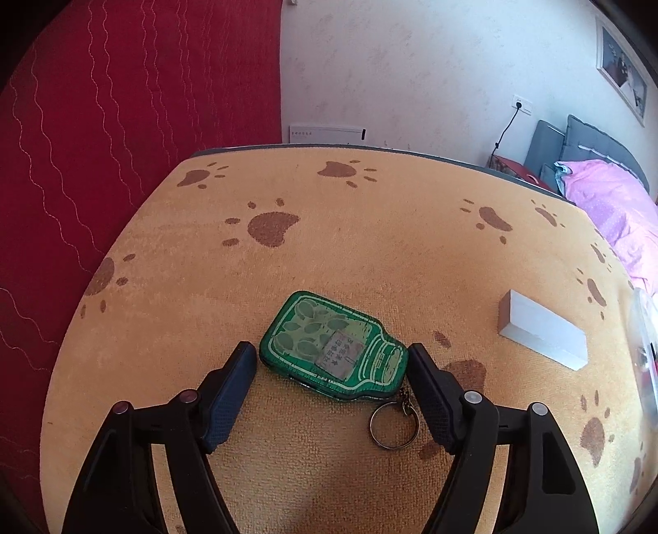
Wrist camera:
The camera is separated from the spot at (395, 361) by 0.106 m.
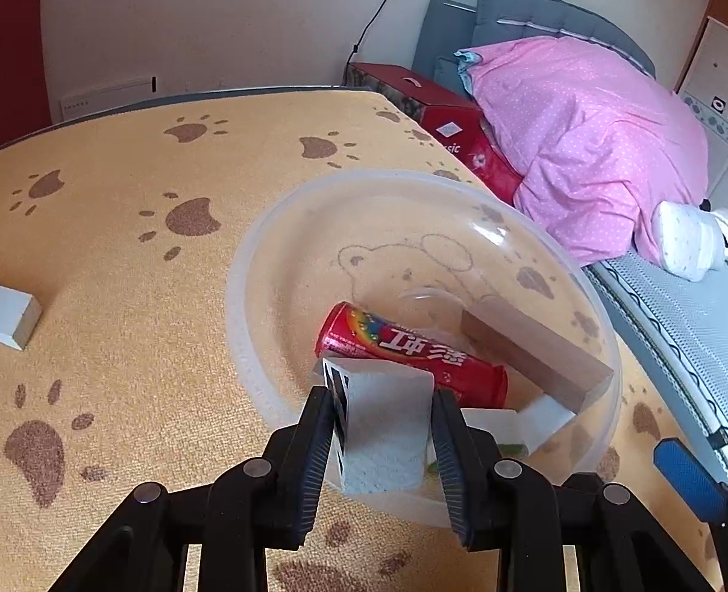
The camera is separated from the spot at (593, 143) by 0.858 m.
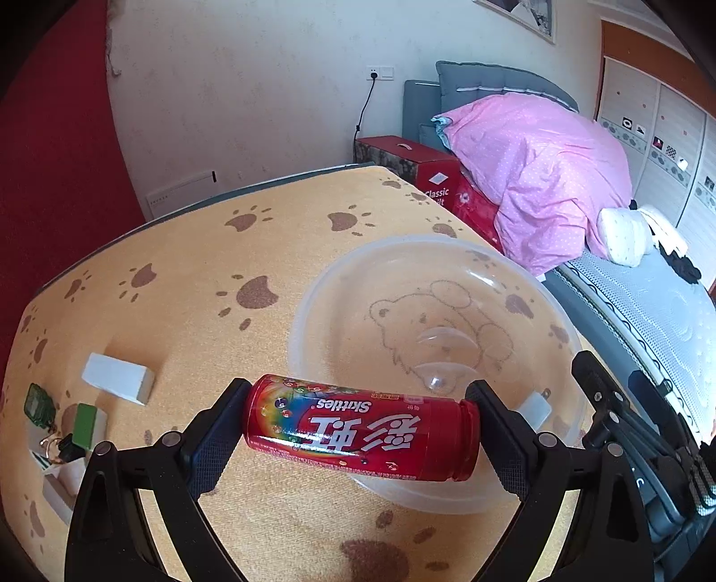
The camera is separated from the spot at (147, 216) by 1.128 m.
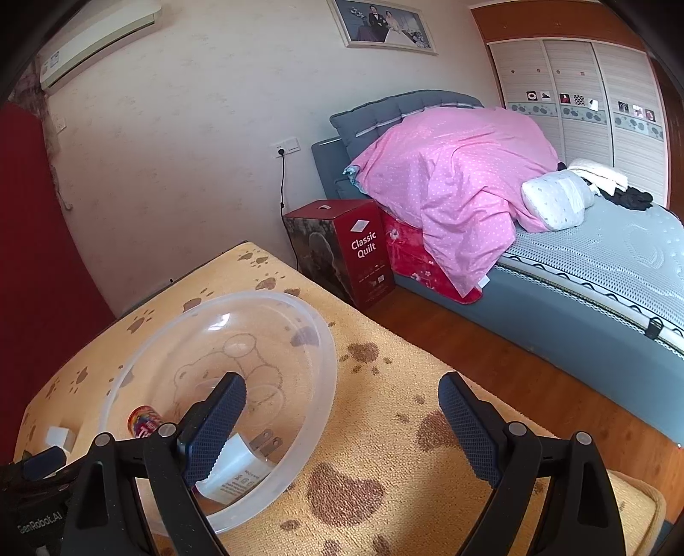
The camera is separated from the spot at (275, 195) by 1.478 m.
